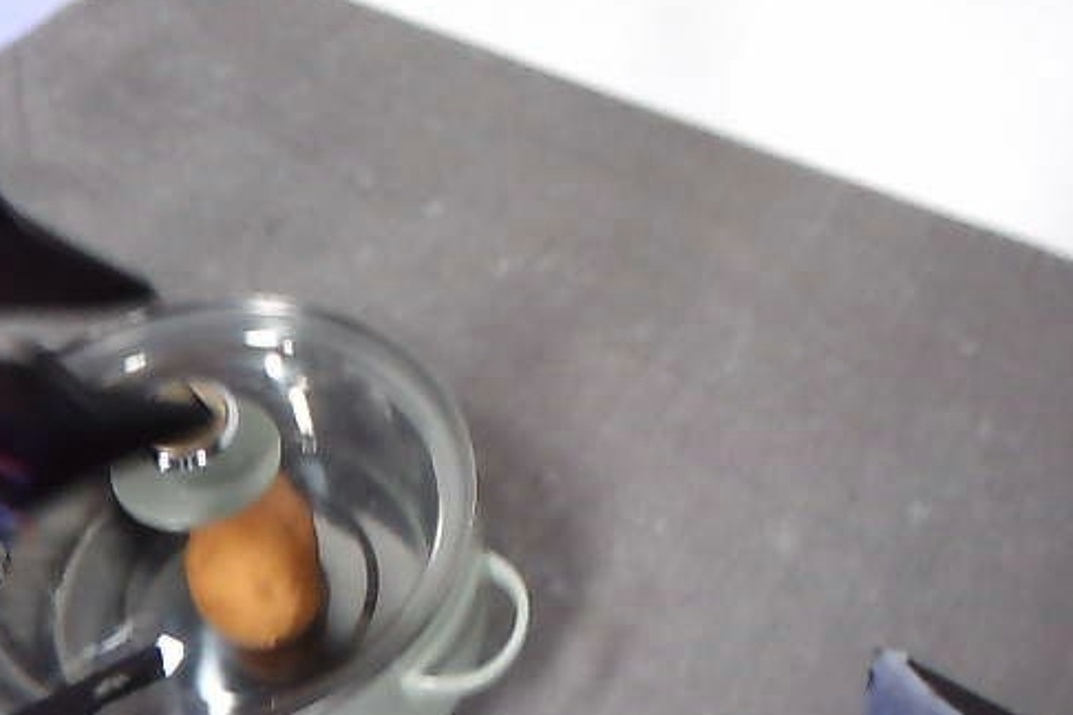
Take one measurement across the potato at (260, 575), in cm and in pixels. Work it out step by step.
Actual size ≈ 6.5 cm
Edges: (201, 616), (316, 538)
Size in pixels = √((316 - 201)² + (616 - 538)²) = 139 px
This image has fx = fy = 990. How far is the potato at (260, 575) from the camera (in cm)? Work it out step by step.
Depth = focal length · actual size / size in pixels = 990 · 6.5 / 139 = 46.3 cm
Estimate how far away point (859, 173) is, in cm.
78.6
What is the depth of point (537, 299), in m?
0.71
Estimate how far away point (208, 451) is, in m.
0.40
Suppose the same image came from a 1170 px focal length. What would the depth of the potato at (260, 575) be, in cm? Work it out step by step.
Depth = focal length · actual size / size in pixels = 1170 · 6.5 / 139 = 54.7 cm
